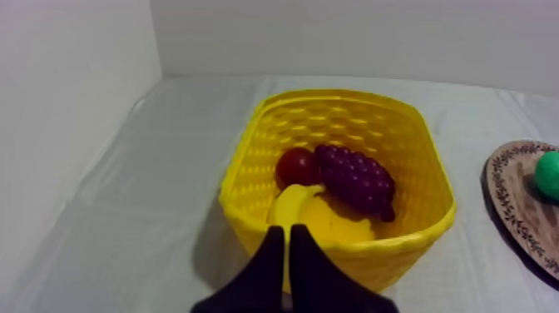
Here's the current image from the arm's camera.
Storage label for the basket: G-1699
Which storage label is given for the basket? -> The storage label for the basket is G-1699.
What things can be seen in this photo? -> There is a yellow basket holding a banana, a bunch of purple grapes and a round red fruit, along with a patterned plate with a green round object on it, and dark gripper fingers at the bottom edge.
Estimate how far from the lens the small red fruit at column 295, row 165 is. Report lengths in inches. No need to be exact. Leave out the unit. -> 15
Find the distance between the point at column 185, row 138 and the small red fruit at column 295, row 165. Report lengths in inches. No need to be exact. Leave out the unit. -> 9
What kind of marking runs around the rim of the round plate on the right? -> A dark, leafy vine-like pattern runs around the rim of the plate.
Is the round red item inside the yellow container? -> Yes, it is inside.
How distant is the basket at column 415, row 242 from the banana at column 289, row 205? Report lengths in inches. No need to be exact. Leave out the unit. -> 6
